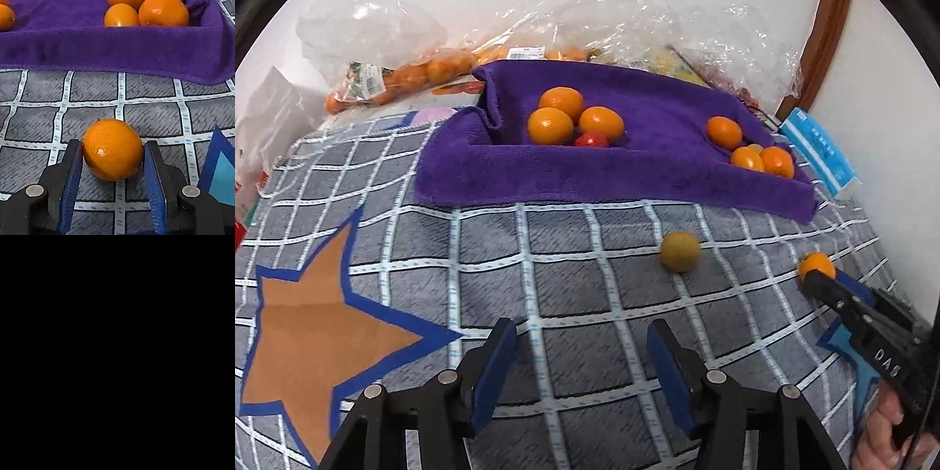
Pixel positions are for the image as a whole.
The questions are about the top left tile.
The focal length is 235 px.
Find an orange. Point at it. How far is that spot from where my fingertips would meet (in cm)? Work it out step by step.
Where the fingertips would meet: at (114, 152), depth ≈ 12.9 cm
Orange: at (113, 148), depth ≈ 10.7 cm
Ahead = object depth - fingertip depth = 10.7 - 12.9 = -2.2 cm
Right of the fingertips ≈ -0.1 cm
Down from the fingertips ≈ -0.8 cm
Total distance = √(ahead² + right² + down²) = √((-2.2)² + (-0.1)² + (-0.8)²) = 2.3 cm
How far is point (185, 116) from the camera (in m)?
0.147
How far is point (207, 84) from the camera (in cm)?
16.8
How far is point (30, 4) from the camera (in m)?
0.292
